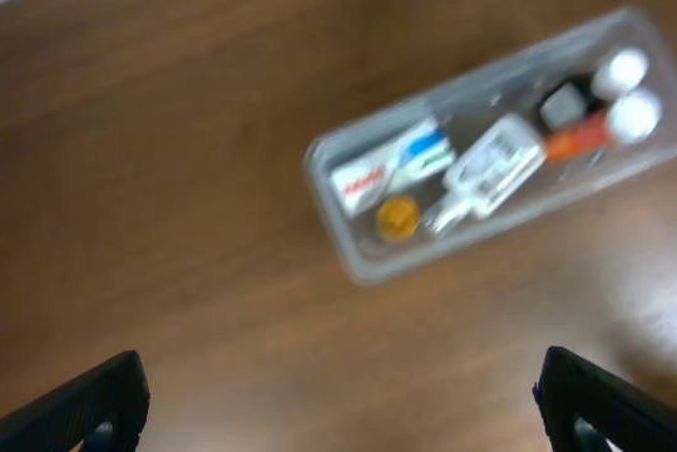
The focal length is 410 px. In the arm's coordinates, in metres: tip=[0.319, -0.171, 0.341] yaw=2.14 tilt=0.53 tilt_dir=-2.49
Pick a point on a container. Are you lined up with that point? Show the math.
Container: pixel (359, 266)
Spot straight below the gripper: (360, 282)
Gap right in the picture ~ -0.001 m
Gap up in the picture ~ 0.017 m
Picture right, in the arm's axes = (cos(yaw), sin(yaw)) = (cos(2.14), sin(2.14)) = (-0.539, 0.842)
Picture up, in the arm's axes = (-sin(yaw), cos(yaw)) = (-0.842, -0.539)
Move = gap right * picture right + gap up * picture up = -0.001 * (-0.539, 0.842) + 0.017 * (-0.842, -0.539) = (-0.014, -0.010) m
Target = tip + move = (0.319, -0.171) + (-0.014, -0.010) = (0.305, -0.181) m
Distance to move = sqrt((-0.014)**2 + (-0.010)**2) = 0.017 m
Lined up (within 0.02 m)? 0.017 < 0.02, so yes
